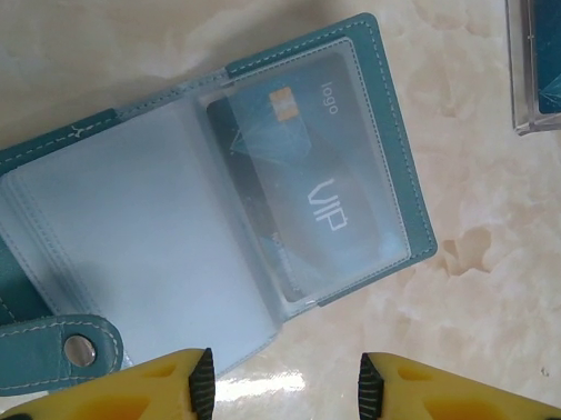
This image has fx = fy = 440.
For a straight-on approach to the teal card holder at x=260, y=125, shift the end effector 10 mm left and 31 mm up.
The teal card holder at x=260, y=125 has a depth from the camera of 157 mm.
